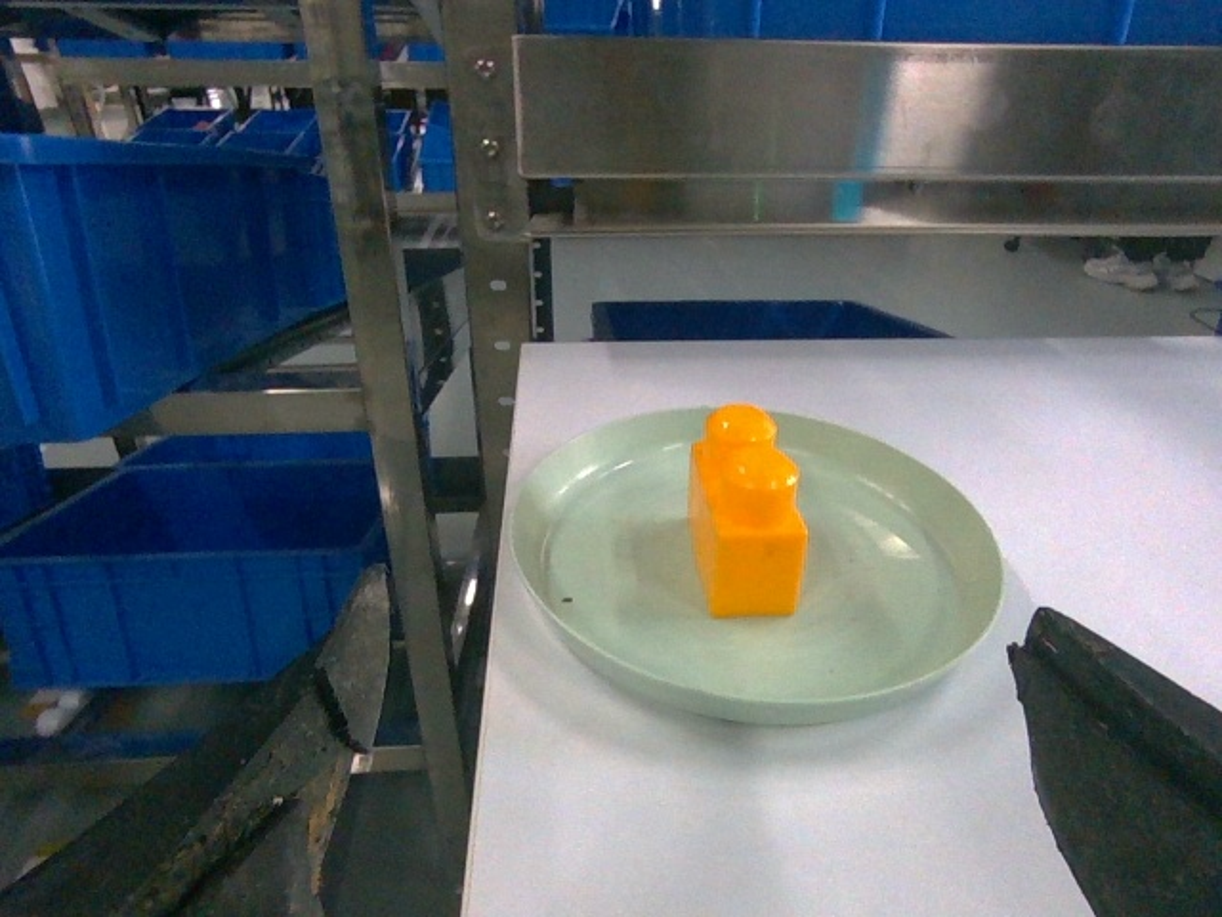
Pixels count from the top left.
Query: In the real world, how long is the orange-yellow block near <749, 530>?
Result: 7.6 cm
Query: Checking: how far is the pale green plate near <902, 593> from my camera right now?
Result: 28.8 cm
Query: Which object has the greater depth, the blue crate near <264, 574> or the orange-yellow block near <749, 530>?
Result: the blue crate
